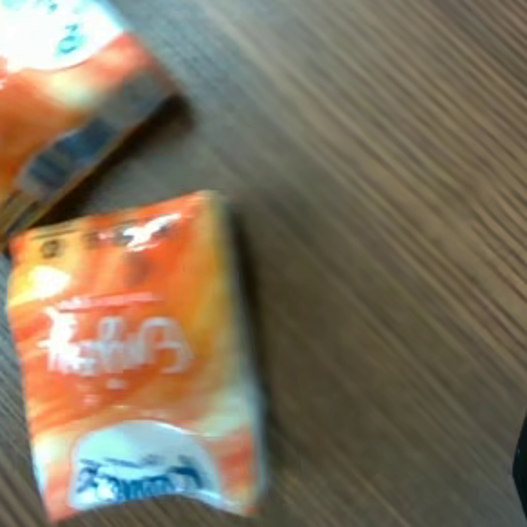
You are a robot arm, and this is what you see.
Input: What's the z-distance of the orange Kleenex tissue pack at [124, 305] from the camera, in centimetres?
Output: 12.4 cm
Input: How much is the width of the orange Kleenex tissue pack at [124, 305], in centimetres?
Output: 5.0 cm
